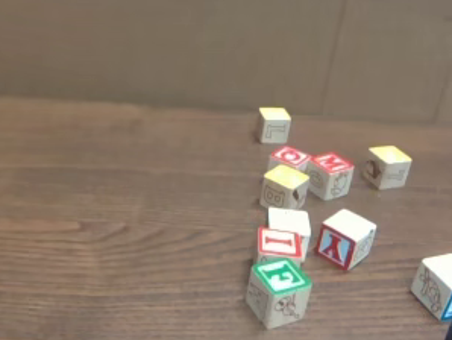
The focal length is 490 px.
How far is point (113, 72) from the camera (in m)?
0.625
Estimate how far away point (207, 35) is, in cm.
59.1
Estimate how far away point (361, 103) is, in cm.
61.9
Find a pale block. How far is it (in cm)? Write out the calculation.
Pixel: (348, 232)
Opposite edges: (334, 262), (357, 214)
Size in pixels = √((357 − 334)² + (262 − 214)²) = 53 px
Actual size ≈ 4.1 cm
Distance from the camera = focal length × actual size ÷ size in pixels = 490 × 4.1 ÷ 53 = 37.9 cm
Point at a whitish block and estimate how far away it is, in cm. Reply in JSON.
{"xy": [449, 287], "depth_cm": 31.9}
